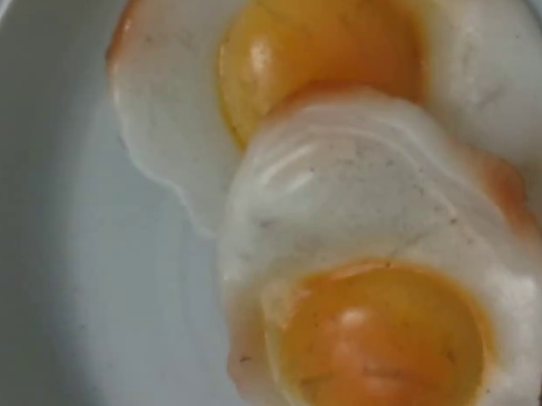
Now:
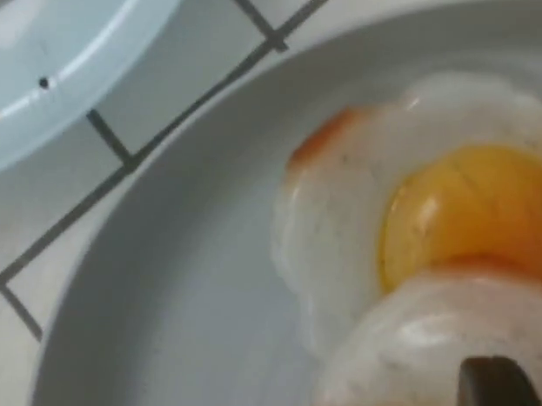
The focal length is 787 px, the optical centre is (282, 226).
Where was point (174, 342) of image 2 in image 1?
[85, 274]
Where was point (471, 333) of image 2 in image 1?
[319, 164]
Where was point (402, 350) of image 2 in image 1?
[268, 205]
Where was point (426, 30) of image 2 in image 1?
out of view
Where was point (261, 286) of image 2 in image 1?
[139, 192]
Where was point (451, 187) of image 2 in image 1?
[263, 27]
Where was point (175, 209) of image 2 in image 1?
[23, 151]
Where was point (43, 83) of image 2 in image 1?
out of view
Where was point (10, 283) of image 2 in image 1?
out of view
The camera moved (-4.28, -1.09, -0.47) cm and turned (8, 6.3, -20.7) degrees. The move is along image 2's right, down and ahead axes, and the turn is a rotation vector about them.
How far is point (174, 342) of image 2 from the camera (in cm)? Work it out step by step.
Same point in image 1: (85, 274)
Lens distortion: small
With the camera's turn undone = (85, 274) rotated by (-8, -6.3, 20.7) degrees = (-36, 294)
Shift in x = -36 - 174 = -210 px
Pixels from centre = -36 - 282 = -318 px
Depth = (focal length * move right - pixels from centre * move ahead) / shift = (787 * (-4.28) - (-318) * (-0.47)) / (-210) = (-3368.36 - 149.46) / (-210) = -3517.82 / (-210) = 16.8 cm
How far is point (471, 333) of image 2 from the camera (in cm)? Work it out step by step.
Same point in image 1: (319, 164)
Lens distortion: small
With the camera's turn undone = (319, 164) rotated by (-8, -6.3, 20.7) degrees = (234, 273)
Shift in x = 234 - 471 = -237 px
Pixels from centre = 234 - 282 = -48 px
Depth = (focal length * move right - pixels from centre * move ahead) / shift = (787 * (-4.28) - (-48) * (-0.47)) / (-237) = (-3368.36 - 22.56) / (-237) = -3390.92 / (-237) = 14.3 cm
